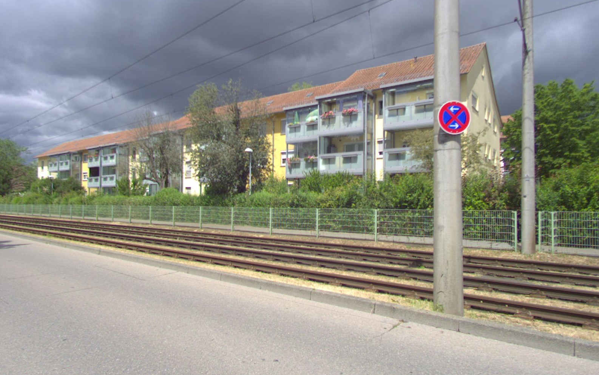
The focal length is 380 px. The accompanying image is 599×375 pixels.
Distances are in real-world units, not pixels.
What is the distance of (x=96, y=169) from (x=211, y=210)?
36.6m

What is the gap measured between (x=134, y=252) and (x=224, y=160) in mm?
9569

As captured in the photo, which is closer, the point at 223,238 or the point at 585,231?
the point at 585,231

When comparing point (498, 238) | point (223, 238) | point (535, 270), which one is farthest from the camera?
point (223, 238)

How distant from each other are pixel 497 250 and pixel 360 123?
14464mm

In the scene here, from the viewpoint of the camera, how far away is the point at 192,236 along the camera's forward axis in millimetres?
17347

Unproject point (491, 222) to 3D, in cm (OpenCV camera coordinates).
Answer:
(650, 116, 1317)

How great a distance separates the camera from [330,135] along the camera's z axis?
25.2 m

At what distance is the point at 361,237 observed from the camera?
14.7 m

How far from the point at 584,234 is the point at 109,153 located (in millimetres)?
49816

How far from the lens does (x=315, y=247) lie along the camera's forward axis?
1315 centimetres

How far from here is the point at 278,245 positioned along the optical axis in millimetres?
13388

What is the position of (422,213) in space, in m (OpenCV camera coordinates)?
(4.61, 0.98, 14.46)

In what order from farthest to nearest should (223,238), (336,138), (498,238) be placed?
1. (336,138)
2. (223,238)
3. (498,238)

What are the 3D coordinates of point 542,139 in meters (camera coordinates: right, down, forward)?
(24.64, -4.78, 39.81)

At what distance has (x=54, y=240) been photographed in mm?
13949

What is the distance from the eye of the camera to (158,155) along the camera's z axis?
29.7 meters

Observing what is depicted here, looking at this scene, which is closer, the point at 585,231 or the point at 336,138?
the point at 585,231

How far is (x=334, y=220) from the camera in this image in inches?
672

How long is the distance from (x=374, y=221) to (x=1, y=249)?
12.1 meters

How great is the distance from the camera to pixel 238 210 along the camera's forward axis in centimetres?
2084

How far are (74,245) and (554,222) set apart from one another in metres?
14.3

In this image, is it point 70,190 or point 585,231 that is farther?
point 70,190
